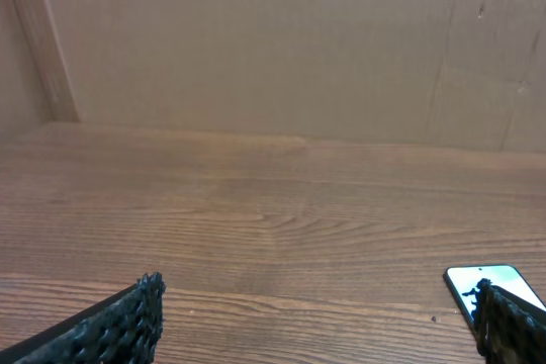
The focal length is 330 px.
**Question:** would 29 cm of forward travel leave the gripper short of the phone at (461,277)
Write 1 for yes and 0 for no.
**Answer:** 0

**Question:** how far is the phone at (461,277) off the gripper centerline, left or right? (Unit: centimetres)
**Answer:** I'd say 13.6 cm to the right.

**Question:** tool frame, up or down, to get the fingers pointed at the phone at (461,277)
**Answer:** It's down in the gripper's frame.

